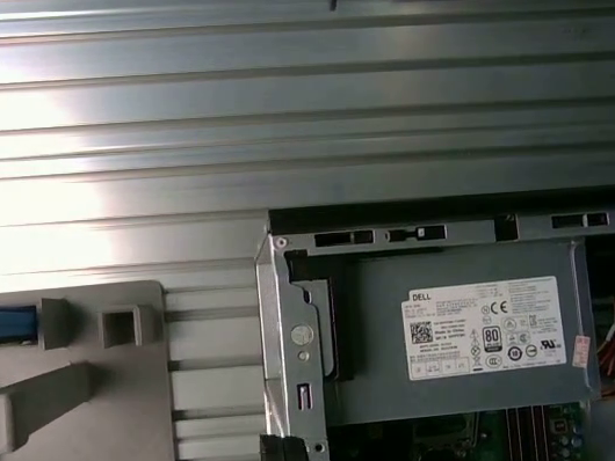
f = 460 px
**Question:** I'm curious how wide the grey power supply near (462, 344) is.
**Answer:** about 3.0 inches

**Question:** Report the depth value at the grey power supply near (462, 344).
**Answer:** about 8.5 inches

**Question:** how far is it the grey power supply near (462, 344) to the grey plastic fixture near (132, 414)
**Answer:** about 10.0 inches

